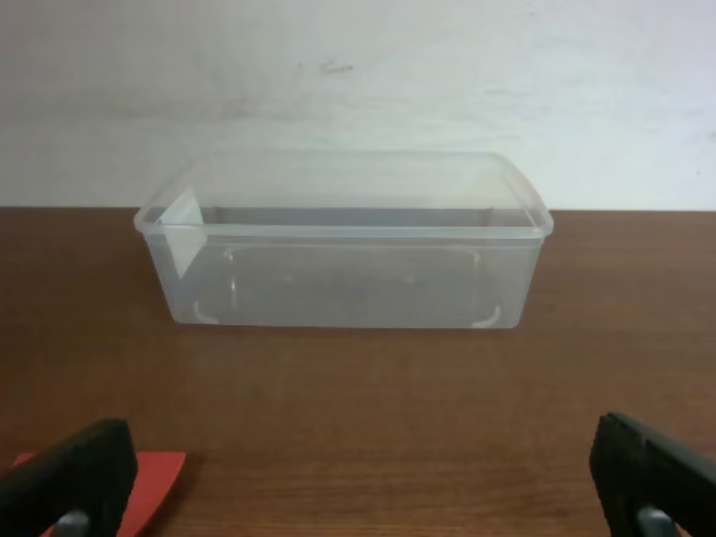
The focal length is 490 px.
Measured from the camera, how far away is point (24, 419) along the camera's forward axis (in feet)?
1.08

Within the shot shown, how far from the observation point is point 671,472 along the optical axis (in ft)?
0.23

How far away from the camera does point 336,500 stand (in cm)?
27.4

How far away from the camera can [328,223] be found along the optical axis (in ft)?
1.96

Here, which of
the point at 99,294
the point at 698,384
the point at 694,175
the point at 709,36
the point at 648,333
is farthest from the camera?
the point at 694,175

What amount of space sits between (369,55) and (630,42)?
0.950 feet

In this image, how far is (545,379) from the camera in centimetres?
35.5

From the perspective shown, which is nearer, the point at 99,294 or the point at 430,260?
the point at 430,260

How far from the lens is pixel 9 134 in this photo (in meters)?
0.60

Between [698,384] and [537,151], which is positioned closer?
[698,384]

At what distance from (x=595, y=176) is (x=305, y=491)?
1.713ft

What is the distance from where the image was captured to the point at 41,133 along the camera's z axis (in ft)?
1.97

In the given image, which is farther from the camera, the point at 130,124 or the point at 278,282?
the point at 130,124

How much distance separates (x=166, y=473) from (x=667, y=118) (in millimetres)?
630

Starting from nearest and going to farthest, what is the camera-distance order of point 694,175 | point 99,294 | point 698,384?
point 698,384
point 99,294
point 694,175

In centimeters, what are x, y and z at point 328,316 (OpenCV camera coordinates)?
(-2.4, 4.1, 40.8)

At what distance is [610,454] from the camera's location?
3.49 inches

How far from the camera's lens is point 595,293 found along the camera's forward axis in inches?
17.91

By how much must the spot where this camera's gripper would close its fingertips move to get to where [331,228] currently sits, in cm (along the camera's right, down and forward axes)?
(-2.0, -6.3, 25.8)

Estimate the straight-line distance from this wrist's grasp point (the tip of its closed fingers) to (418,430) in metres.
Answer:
0.24

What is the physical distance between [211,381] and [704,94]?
0.61 metres

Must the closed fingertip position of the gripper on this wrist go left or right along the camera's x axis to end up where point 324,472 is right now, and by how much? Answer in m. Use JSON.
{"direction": "left", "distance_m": 0.021}

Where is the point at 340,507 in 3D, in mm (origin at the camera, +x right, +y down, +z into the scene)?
(-10, 134, 269)

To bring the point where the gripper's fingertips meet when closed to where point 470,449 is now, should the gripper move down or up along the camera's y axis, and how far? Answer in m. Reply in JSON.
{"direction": "down", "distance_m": 0.080}

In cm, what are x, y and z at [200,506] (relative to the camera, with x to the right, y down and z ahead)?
(-8.8, 13.4, 27.2)

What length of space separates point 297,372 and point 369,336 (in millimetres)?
69

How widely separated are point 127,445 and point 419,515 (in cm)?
21.3
